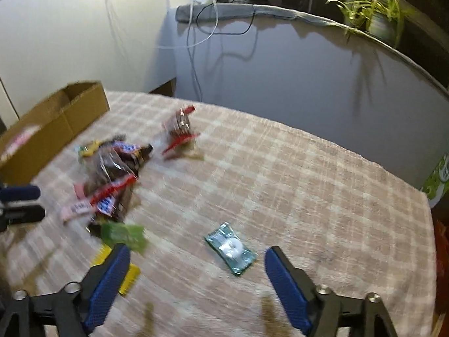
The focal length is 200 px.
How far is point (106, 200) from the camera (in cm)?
19.3
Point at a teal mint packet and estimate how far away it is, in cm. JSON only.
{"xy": [239, 258], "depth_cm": 16.3}
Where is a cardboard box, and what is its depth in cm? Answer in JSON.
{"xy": [69, 109], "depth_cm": 27.0}
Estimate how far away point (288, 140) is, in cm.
25.7
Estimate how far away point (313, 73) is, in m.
0.468
